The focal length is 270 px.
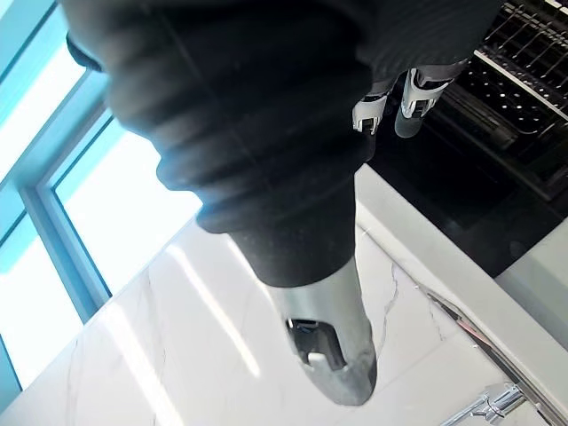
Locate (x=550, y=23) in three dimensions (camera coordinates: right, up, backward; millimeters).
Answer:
(376, 277, -354)

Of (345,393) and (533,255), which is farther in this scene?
(533,255)

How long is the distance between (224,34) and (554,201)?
45.6 cm

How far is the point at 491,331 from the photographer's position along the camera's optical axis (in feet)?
0.965

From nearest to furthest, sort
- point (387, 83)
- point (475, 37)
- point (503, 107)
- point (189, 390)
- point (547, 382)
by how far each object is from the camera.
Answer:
point (475, 37)
point (387, 83)
point (547, 382)
point (503, 107)
point (189, 390)

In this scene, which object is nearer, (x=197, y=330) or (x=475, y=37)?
(x=475, y=37)

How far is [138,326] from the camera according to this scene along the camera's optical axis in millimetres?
568

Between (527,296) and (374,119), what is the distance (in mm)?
327

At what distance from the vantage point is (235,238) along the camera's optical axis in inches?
2.54

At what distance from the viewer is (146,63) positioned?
1.69 inches

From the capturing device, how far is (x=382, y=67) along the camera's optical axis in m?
0.069

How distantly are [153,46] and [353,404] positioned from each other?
103 millimetres

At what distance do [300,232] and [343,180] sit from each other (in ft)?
0.050

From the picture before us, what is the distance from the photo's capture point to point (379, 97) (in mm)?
130

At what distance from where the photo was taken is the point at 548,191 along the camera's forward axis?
1.104ft

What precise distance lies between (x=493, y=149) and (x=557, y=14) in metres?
0.211

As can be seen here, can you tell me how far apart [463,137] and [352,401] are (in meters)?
0.420

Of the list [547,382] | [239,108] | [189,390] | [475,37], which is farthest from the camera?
[189,390]

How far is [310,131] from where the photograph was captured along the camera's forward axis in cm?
5.3

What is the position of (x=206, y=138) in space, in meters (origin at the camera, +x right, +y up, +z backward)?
(-0.013, 0.016, -0.050)

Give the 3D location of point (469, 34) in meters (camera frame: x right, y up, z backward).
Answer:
(0.051, 0.050, -0.070)

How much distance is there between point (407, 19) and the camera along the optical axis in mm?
55

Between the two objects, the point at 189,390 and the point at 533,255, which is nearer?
the point at 533,255
